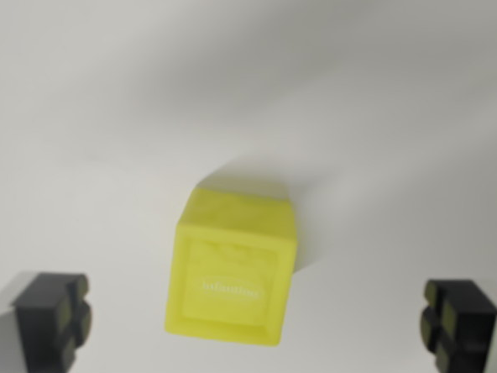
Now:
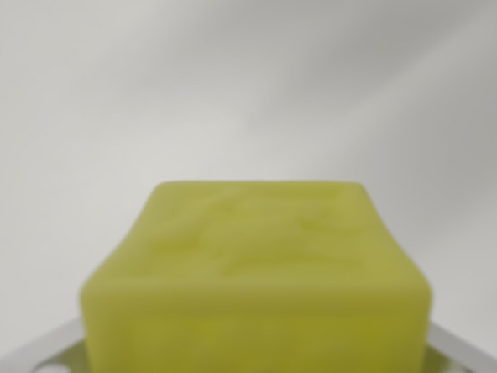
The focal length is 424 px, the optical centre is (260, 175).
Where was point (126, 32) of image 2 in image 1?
[74, 90]
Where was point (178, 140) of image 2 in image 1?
[124, 232]
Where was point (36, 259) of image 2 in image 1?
out of view
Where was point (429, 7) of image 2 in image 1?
[466, 122]
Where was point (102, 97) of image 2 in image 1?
[31, 166]
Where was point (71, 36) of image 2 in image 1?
[1, 84]
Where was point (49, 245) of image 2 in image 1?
out of view
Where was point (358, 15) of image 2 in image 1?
[377, 118]
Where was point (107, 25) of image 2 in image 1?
[50, 78]
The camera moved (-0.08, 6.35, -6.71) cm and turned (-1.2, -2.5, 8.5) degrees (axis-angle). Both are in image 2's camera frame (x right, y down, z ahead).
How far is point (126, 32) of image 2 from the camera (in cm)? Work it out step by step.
Same point in image 1: (74, 90)
Lens distortion: small
Without the rotation = (74, 90) rotated by (1.2, 2.5, -8.5) degrees = (84, 109)
Parallax in y = 109 - 32 = 77 px
Pixels from centre = 109 - 175 = -66 px
Depth = (focal length * move down - pixels from centre * move ahead) / parallax = (424 * 6.35 - (-66) * (-6.71)) / 77 = (2692.4 - 442.86) / 77 = 2249.54 / 77 = 29.2 cm
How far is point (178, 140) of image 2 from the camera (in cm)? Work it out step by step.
Same point in image 1: (124, 232)
Lens distortion: small
Without the rotation = (124, 232) rotated by (1.2, 2.5, -8.5) degrees = (154, 240)
Parallax in y = 240 - 140 = 100 px
Pixels from centre = 240 - 175 = 65 px
Depth = (focal length * move down - pixels from centre * move ahead) / parallax = (424 * 6.35 - 65 * (-6.71)) / 100 = (2692.4 - (-436.15)) / 100 = 3128.55 / 100 = 31.3 cm
